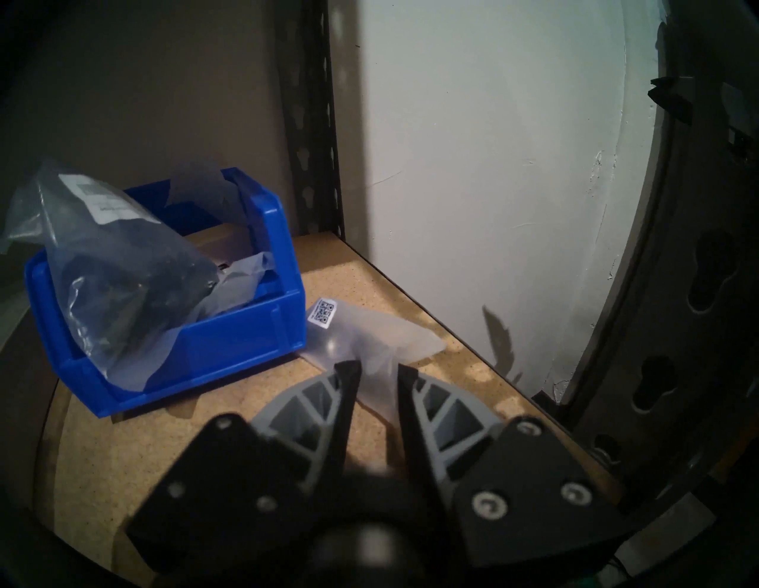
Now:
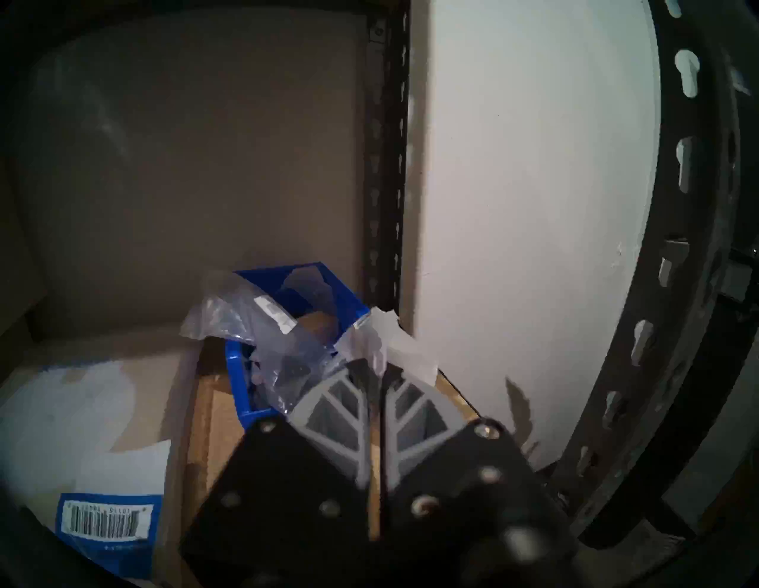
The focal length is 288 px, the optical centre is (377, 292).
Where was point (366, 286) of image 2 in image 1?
[298, 200]
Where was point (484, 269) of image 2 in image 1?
[450, 175]
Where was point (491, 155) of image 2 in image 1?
[445, 29]
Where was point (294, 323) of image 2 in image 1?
[135, 211]
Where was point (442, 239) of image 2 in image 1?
[394, 135]
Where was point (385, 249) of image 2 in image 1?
[317, 143]
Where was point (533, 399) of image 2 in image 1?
[513, 327]
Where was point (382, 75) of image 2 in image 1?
out of view
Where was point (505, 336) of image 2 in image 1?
[480, 259]
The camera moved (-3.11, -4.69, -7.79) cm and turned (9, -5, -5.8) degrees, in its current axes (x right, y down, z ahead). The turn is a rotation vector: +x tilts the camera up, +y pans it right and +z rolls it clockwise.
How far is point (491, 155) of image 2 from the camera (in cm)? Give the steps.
Same point in image 1: (445, 29)
Lens distortion: too large to triangulate
Depth by eye ~ 39.4 cm
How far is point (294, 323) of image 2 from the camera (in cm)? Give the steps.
Same point in image 1: (135, 211)
Lens distortion: too large to triangulate
Depth by eye ~ 19.6 cm
